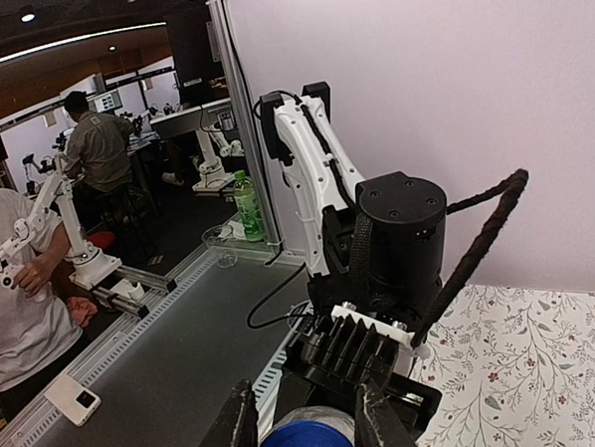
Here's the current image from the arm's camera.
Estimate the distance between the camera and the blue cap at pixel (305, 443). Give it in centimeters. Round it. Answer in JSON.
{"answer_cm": 8}
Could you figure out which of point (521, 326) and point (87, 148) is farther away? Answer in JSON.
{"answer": "point (87, 148)"}
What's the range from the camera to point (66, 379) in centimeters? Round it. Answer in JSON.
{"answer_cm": 59}
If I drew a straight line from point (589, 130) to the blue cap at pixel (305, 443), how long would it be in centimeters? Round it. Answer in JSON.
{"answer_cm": 67}
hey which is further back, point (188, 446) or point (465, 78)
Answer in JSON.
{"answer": "point (465, 78)"}
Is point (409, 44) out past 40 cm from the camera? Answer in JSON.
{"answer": true}
